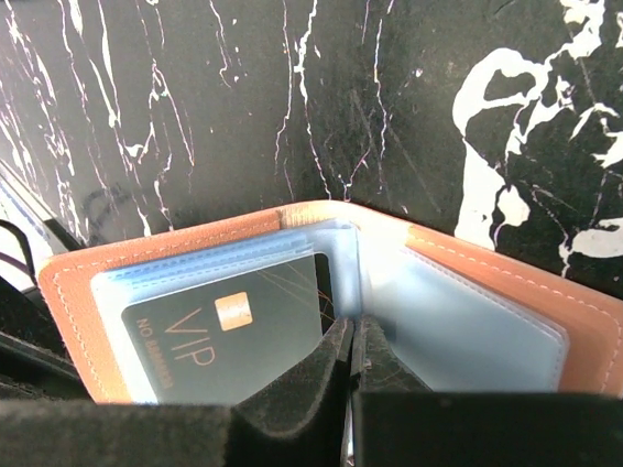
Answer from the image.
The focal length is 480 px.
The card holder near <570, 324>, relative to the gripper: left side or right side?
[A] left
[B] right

B

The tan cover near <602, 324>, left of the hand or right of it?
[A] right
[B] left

A

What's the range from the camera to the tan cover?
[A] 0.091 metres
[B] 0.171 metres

A

